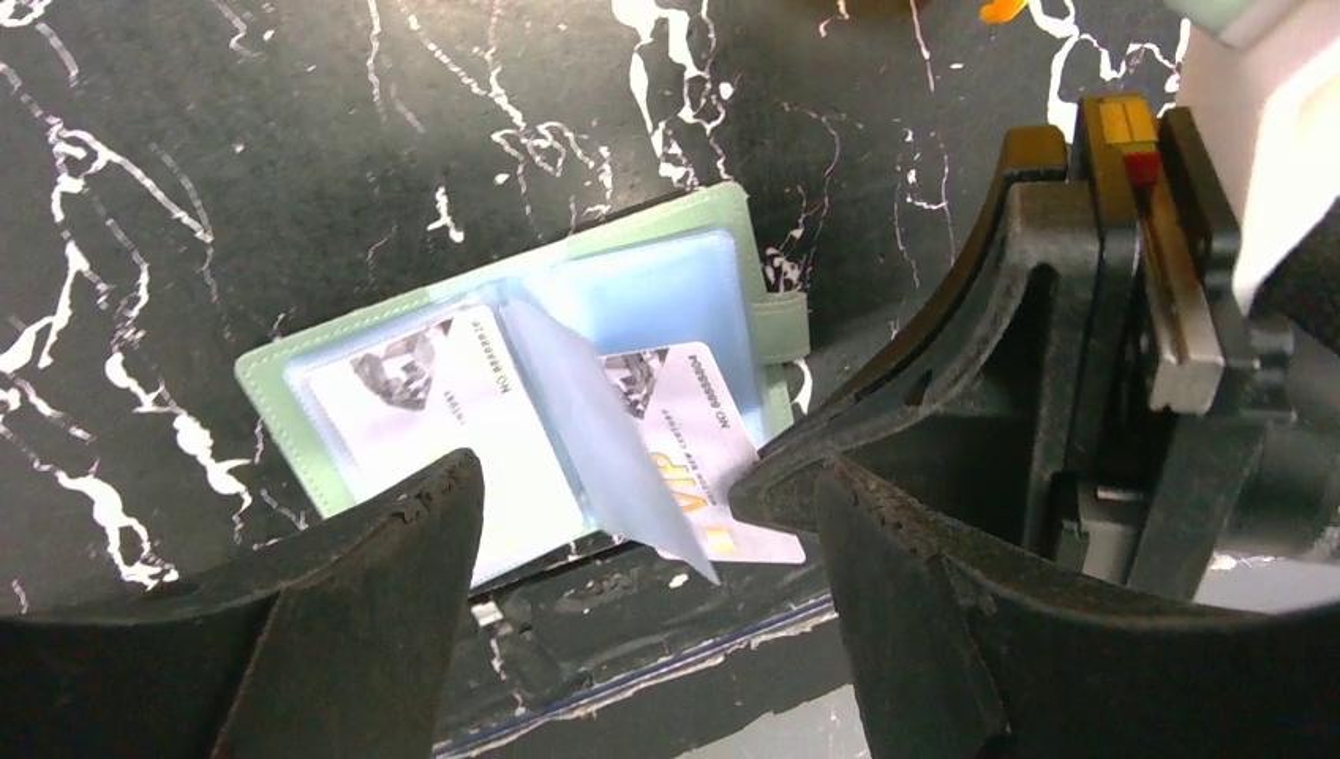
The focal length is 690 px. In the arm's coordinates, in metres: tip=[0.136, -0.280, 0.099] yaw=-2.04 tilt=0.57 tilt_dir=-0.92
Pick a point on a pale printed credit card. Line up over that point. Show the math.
Pale printed credit card: at (667, 380)
Going straight down, the gripper lands at: (599, 383)
Gap right in the image ≈ 0.017 m
Gap up in the image ≈ 0.005 m
Image right, in the arm's axes = (cos(yaw), sin(yaw)) = (cos(-2.04), sin(-2.04)) = (-0.452, -0.892)
Image up, in the arm's axes = (-sin(yaw), cos(yaw)) = (0.892, -0.452)
Move = gap right × image right + gap up × image up = 0.017 × (-0.452, -0.892) + 0.005 × (0.892, -0.452) = (-0.003, -0.017) m
Goal = tip + move = (0.136, -0.280) + (-0.003, -0.017) = (0.133, -0.297) m
Distance to move = √((-0.003)² + (-0.017)²) = 0.017 m
Lined up before moving (within 0.02 m)? 0.017 < 0.02, so yes
